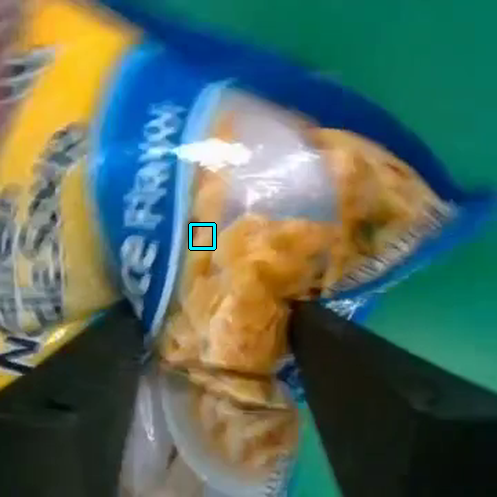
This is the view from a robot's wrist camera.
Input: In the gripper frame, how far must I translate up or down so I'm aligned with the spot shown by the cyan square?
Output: In the gripper's frame, the spot shown by the cyan square sits relative to its pointing line, up or down, at 2.4 cm up.
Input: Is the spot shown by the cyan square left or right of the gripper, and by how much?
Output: The arm's lateral step to align the jaws with the spot shown by the cyan square is 0.7 cm to the left.
